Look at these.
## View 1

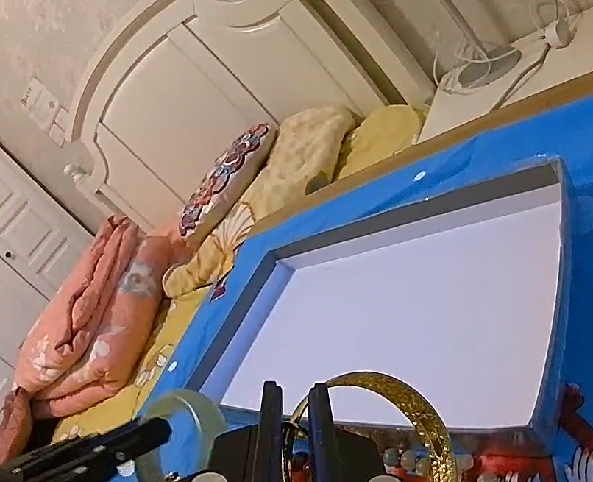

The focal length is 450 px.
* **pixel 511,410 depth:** 184 mm
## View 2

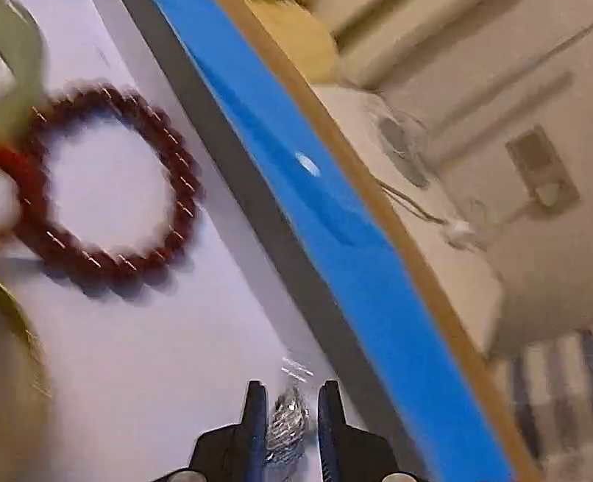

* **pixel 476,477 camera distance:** 220 mm
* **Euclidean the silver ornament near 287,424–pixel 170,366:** 45 mm
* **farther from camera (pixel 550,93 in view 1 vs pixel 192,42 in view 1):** Pixel 192,42 in view 1
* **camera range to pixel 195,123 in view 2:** 176 mm
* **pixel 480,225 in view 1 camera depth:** 297 mm
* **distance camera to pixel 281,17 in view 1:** 1045 mm
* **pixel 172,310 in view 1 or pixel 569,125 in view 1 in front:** Pixel 569,125 in view 1
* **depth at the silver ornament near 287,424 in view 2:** 146 mm
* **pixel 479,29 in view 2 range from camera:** 794 mm
